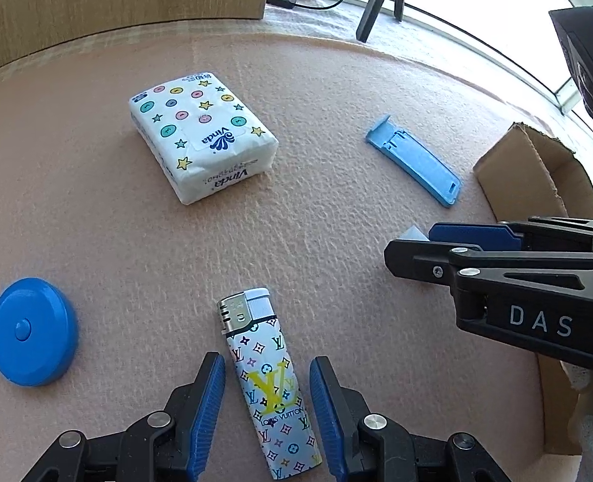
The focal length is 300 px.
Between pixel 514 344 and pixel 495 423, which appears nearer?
pixel 514 344

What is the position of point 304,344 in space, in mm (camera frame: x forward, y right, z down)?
(130, 4, 46)

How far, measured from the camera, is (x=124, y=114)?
16.4 centimetres

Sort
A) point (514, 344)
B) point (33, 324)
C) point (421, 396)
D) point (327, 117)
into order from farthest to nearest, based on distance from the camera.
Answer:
point (327, 117), point (421, 396), point (33, 324), point (514, 344)

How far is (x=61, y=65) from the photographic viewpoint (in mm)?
180

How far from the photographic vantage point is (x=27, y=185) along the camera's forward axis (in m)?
0.127

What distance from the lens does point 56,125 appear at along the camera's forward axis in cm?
15.0

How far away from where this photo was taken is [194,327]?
0.121 meters

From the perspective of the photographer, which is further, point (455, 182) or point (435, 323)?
point (455, 182)

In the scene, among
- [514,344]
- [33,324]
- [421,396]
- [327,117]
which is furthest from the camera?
[327,117]

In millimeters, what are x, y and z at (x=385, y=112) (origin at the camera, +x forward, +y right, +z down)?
(226, 73, -106)

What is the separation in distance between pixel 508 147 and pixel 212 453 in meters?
0.268

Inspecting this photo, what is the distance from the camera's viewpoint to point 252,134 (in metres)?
0.140

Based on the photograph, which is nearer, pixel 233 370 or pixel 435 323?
pixel 233 370

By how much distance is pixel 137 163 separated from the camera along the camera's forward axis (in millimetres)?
150

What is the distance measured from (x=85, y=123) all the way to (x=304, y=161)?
146 mm

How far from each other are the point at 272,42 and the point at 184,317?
24.9 centimetres

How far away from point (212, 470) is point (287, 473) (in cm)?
3.2

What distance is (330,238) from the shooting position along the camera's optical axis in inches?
6.21

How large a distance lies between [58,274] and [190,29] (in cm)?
25.2

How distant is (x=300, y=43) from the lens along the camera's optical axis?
249 mm

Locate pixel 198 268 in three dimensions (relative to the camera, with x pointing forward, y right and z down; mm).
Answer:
(133, -44, 12)

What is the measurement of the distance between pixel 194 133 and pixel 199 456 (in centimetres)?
13.1
